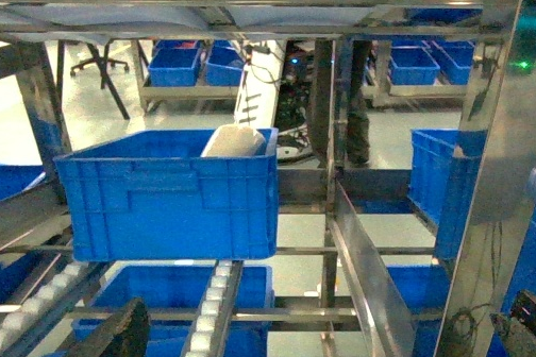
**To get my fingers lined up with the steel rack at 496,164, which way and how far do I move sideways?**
Right 10.0 centimetres

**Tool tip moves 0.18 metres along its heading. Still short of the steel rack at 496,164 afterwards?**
No

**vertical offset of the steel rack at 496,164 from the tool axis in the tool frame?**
Down 2.3 centimetres

